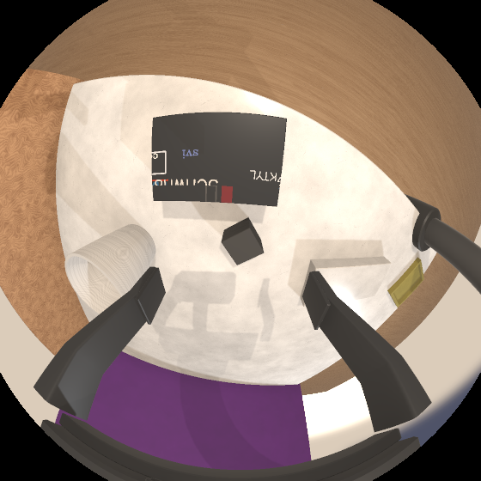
how far in front of the tool tip is the cube at x=242, y=241, along the approach
A: 0.015 meters
B: 0.156 meters
C: 0.071 meters
D: 0.033 meters
C: 0.071 meters
Find the left/right offset of the tray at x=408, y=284 relative to the tips of the gripper.
A: right: 0.399 meters
B: left: 0.399 meters
A: right: 0.399 meters
Is the box at x=350, y=276 rightward of where the gripper currently is?
A: No
B: Yes
B: Yes
How far should I advance the hand so its fingertips are level with the cup?
0.023 meters
What lateral and vertical jog brings the TCP onto the line toward the box at x=217, y=157?
A: left: 0.013 meters, down: 0.075 meters
B: left: 0.013 meters, up: 0.075 meters
B: left: 0.013 meters, up: 0.075 meters
